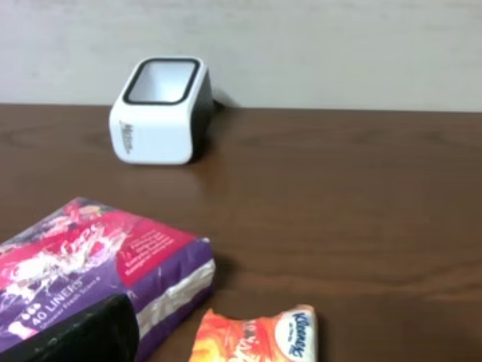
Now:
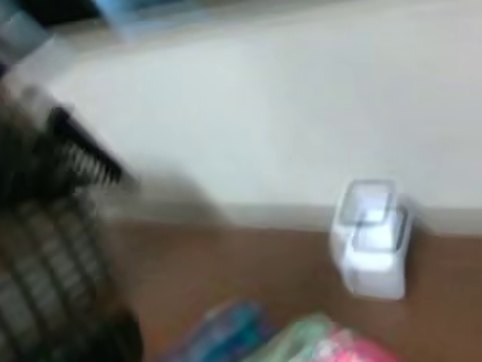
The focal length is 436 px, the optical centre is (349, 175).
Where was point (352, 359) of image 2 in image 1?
[99, 230]
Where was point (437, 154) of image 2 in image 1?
[250, 32]
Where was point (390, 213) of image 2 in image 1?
[186, 87]
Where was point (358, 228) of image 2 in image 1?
[141, 103]
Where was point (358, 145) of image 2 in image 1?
[152, 16]
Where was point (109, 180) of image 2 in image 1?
out of view
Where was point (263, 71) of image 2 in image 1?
out of view
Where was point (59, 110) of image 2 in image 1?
moved
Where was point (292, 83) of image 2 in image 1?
out of view
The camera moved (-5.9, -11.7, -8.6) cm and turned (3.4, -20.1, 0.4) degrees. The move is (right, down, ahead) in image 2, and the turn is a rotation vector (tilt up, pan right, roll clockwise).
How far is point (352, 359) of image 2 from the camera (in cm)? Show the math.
Match in image 1: (99, 230)
Lens distortion: small
Without the rotation = (99, 230) rotated by (-3.4, 20.1, -0.4) degrees = (273, 250)
Parallax in y = 250 − 359 = -109 px
Pixels from centre = 250 − 175 = 75 px
Depth = (focal length × move down − pixels from centre × move ahead) / parallax = (436 × (-11.7) − 75 × (-8.6)) / (-109) = (-5101.2 − (-645)) / (-109) = -4456.2 / (-109) = 40.9 cm
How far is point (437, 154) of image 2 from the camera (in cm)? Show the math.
Match in image 1: (250, 32)
Lens distortion: small
Without the rotation = (250, 32) rotated by (-3.4, 20.1, -0.4) degrees = (404, 63)
Parallax in y = 63 − 154 = -91 px
Pixels from centre = 63 − 175 = -112 px
Depth = (focal length × move down − pixels from centre × move ahead) / parallax = (436 × (-11.7) − (-112) × (-8.6)) / (-91) = (-5101.2 − 963.2) / (-91) = -6064.4 / (-91) = 66.6 cm
